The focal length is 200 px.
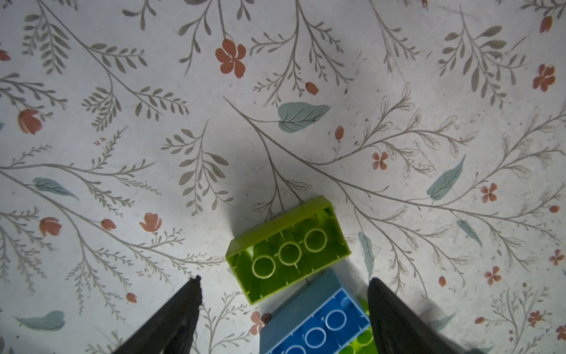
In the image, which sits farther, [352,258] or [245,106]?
[352,258]

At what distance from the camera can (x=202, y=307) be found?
0.133 m

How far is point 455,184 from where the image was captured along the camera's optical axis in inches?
5.44

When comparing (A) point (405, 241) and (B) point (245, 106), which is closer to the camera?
(B) point (245, 106)

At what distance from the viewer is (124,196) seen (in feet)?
0.391

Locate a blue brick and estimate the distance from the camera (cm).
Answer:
(318,322), 12.2 cm

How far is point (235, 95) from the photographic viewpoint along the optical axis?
117 mm

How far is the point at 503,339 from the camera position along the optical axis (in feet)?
0.528

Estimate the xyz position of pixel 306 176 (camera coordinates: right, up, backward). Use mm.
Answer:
(16, 0, -128)

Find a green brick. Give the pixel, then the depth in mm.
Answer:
[288,248], 117 mm

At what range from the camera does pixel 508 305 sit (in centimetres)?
15.7

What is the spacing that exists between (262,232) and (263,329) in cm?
6.7

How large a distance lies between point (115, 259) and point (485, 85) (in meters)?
0.260

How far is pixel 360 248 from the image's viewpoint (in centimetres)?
13.8

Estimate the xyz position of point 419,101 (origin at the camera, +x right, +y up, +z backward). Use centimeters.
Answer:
(8.8, 4.5, -12.8)

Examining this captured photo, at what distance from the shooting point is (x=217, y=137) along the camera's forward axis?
0.119m

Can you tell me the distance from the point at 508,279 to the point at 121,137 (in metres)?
0.288

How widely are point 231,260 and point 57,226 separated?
4.22 inches
